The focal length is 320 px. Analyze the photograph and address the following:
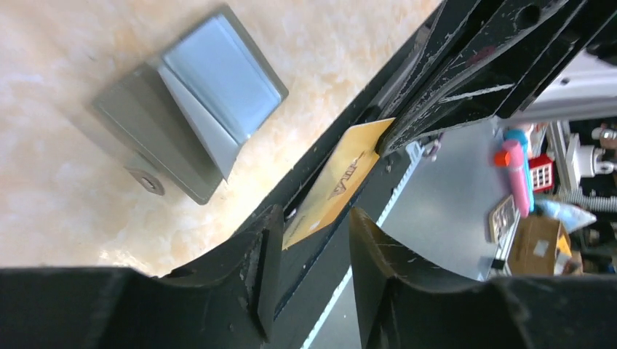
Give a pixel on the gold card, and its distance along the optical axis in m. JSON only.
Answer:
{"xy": [338, 182], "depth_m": 0.158}

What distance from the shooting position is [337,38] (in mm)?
392

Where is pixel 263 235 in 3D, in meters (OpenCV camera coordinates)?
(-0.016, 0.020, 0.103)

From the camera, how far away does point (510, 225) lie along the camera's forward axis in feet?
2.586

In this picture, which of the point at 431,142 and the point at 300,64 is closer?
the point at 300,64

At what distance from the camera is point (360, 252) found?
0.104 metres

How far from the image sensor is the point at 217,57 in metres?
0.274

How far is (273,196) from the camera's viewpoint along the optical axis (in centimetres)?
32.9

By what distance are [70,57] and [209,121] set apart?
10.0 centimetres

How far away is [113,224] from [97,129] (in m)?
0.070

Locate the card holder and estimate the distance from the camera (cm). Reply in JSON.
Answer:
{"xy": [196, 123], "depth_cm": 23.4}

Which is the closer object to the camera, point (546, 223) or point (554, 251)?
point (554, 251)

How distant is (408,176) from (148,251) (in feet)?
1.223

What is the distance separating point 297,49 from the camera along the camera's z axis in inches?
13.76

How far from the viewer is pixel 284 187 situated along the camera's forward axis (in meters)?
0.338

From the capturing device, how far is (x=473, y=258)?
2.152 ft

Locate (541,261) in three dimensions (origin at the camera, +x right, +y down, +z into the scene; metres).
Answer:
(1.852, 0.705, 2.525)

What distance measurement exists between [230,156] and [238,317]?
21.8cm

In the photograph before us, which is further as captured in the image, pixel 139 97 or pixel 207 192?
pixel 207 192
